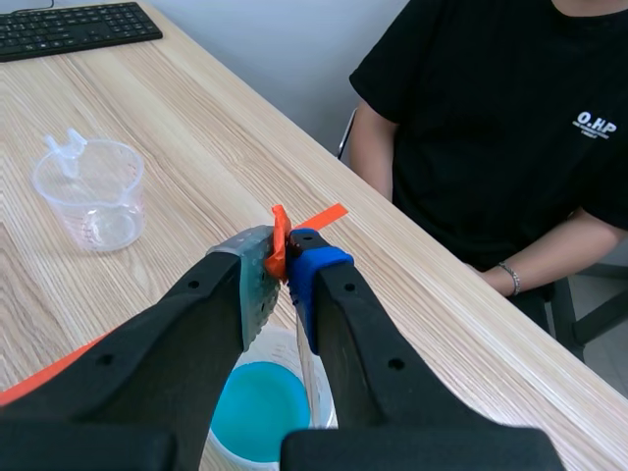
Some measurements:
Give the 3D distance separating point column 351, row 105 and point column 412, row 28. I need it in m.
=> ~0.366 m
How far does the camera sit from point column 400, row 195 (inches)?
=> ~27.7 in
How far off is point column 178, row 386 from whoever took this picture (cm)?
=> ~7.6 cm
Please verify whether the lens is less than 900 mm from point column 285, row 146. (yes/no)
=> yes
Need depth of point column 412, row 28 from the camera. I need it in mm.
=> ~591 mm
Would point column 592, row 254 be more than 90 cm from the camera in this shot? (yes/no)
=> no
